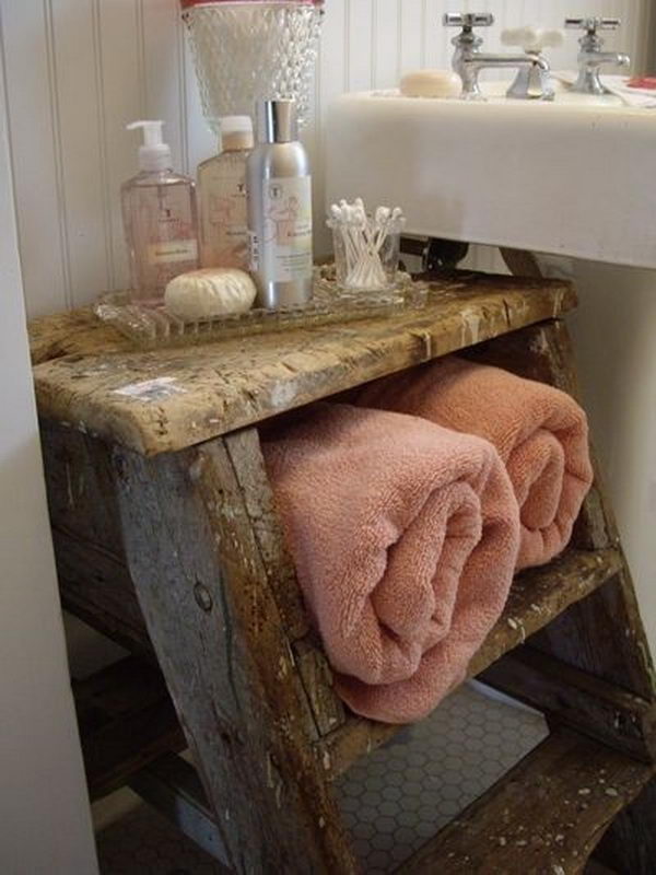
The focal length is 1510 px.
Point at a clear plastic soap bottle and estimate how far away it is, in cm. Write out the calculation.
Location: (157, 220)
Edges: (155, 121), (160, 301)
Apparent span = √((160 − 155)² + (301 − 121)²) = 180 px
Actual span ≈ 16.7 cm
Distance = focal length × actual span ÷ apparent span = 1510 × 16.7 ÷ 180 = 140.1 cm
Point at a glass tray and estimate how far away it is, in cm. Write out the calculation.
Location: (257, 318)
Edges: (100, 318), (424, 299)
Apparent span = √((424 − 100)² + (318 − 299)²) = 325 px
Actual span ≈ 29.1 cm
Distance = focal length × actual span ÷ apparent span = 1510 × 29.1 ÷ 325 = 135.2 cm
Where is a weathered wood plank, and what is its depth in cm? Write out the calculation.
Location: (279, 364)
Edges: (47, 417), (572, 299)
Apparent span = √((572 − 47)² + (417 − 299)²) = 538 px
Actual span ≈ 44.1 cm
Distance = focal length × actual span ÷ apparent span = 1510 × 44.1 ÷ 538 = 123.8 cm
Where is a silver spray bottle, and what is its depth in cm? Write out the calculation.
Location: (279, 209)
Edges: (277, 102), (283, 305)
Apparent span = √((283 − 277)² + (305 − 102)²) = 203 px
Actual span ≈ 18.0 cm
Distance = focal length × actual span ÷ apparent span = 1510 × 18.0 ÷ 203 = 133.9 cm
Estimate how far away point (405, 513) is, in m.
1.195
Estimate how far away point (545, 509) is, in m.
1.391
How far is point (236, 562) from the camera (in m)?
1.175
